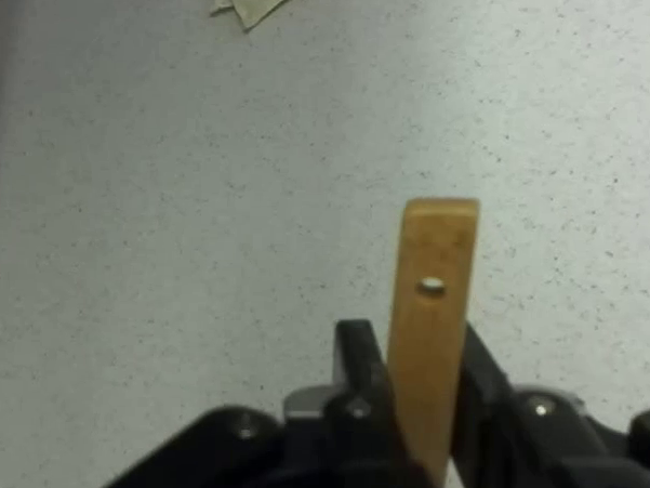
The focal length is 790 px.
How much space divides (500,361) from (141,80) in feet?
0.931

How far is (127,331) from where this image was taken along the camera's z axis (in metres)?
0.422

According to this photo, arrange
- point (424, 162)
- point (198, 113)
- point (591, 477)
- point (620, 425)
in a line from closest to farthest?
point (591, 477) < point (620, 425) < point (424, 162) < point (198, 113)

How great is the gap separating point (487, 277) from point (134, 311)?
190 mm

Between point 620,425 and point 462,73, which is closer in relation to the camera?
point 620,425

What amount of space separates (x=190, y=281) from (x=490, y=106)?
0.572 feet

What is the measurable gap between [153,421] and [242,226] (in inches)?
4.38

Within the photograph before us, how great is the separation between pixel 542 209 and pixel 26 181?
1.050 ft

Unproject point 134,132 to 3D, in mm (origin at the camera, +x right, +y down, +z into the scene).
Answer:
(-116, -68, 475)

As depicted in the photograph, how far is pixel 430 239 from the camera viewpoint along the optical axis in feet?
0.453

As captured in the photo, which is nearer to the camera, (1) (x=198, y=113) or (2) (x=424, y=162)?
(2) (x=424, y=162)

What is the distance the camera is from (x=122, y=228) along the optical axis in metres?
0.451

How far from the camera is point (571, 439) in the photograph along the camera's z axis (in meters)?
0.121

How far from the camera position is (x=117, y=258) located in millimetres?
444

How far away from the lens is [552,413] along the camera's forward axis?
128mm

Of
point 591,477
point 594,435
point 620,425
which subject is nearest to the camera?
point 591,477

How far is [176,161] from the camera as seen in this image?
0.453m

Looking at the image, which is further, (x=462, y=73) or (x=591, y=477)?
(x=462, y=73)

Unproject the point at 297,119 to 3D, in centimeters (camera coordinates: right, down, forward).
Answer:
(-1.5, -6.7, 42.9)

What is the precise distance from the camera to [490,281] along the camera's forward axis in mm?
354

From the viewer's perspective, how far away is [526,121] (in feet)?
1.233

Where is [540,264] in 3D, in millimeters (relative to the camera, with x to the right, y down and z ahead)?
(91, 9, 349)
